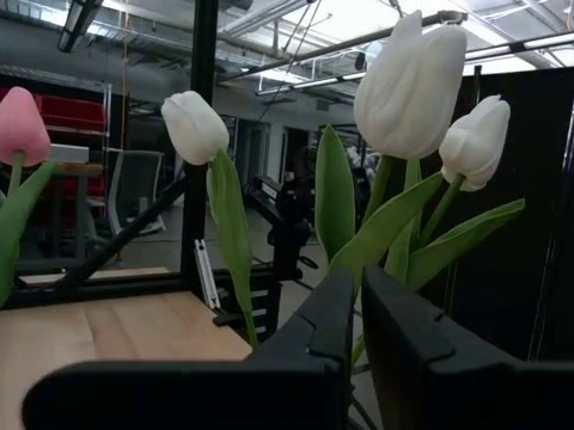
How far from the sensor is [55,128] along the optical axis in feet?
11.45

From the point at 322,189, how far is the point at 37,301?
2.311 ft

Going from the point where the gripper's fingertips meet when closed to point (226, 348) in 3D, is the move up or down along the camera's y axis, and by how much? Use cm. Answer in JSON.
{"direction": "down", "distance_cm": 17.8}

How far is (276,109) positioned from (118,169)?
226.5 cm

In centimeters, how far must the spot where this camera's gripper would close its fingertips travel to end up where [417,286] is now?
9.7

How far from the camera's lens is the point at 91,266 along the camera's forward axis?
0.73 m

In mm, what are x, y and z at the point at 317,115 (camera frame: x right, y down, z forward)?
(380, -1208, 4690)

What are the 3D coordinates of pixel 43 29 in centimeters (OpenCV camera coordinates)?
(-246.4, -189.6, 420.7)

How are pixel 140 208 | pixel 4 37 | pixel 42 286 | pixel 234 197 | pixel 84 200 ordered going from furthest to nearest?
pixel 4 37 → pixel 140 208 → pixel 84 200 → pixel 42 286 → pixel 234 197

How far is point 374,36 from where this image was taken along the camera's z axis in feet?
13.28

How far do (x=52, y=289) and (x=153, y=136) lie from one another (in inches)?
154.76

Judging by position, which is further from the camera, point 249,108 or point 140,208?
point 249,108

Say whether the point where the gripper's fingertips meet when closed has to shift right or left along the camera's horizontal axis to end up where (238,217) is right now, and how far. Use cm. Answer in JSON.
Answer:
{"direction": "left", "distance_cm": 5.0}

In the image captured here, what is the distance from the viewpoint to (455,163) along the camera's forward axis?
0.18m

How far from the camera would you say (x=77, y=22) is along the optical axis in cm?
393.6

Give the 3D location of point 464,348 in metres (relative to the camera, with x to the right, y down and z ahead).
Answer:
(0.029, 0.021, 0.059)

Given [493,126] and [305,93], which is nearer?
[493,126]

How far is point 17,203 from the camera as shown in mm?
196

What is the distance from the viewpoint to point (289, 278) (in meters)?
0.95

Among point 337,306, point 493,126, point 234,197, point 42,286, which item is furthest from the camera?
point 42,286

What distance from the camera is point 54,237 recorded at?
9.756ft

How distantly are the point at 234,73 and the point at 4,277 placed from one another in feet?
15.66

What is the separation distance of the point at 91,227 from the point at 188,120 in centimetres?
287.4

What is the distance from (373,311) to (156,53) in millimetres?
5106

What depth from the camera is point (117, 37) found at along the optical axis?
4.47 m

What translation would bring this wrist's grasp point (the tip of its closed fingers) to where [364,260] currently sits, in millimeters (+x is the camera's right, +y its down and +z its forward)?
(9, -2, 42)

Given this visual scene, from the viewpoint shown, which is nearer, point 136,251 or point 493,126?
point 493,126
